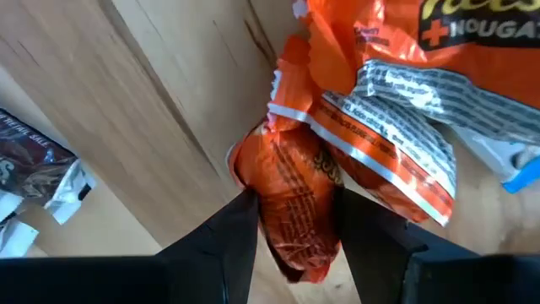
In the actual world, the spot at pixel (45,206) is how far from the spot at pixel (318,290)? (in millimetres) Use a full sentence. A string stretched from the spot at pixel (45,206) to the spot at pixel (318,290) would measure 127 millimeters.
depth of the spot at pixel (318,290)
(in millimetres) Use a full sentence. The depth of the spot at pixel (318,290) is 144 millimeters.
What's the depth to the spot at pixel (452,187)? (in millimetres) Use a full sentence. The camera sees the spot at pixel (452,187) at a depth of 81 millimeters.
